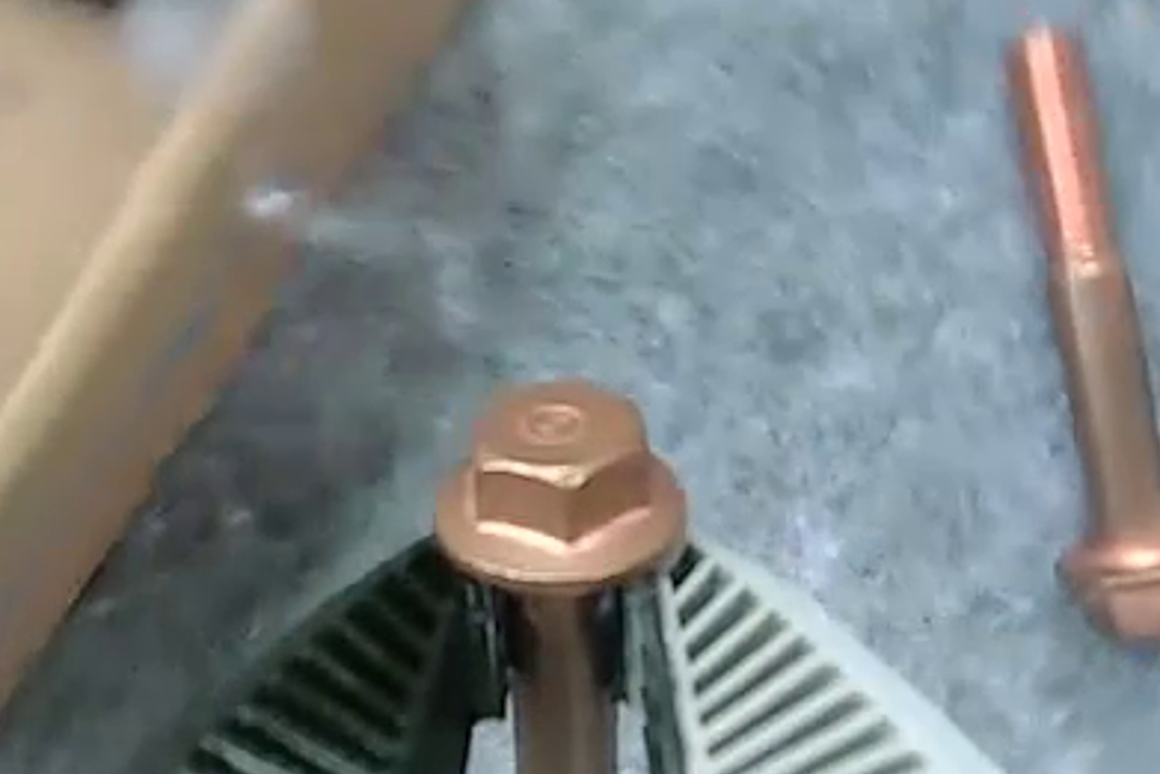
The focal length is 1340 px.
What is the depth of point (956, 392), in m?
0.177
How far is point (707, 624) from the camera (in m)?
0.110
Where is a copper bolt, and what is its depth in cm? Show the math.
Position in the image: (1140, 576)
Edge pixels: (1012, 89), (1159, 639)
Span in the image = √((1159 - 1012)² + (639 - 89)²) = 569 px
Physical span ≈ 7.0 cm
Depth = focal length × physical span / span in the image = 1340 × 7.0 / 569 = 16.5 cm
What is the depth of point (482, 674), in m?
0.118
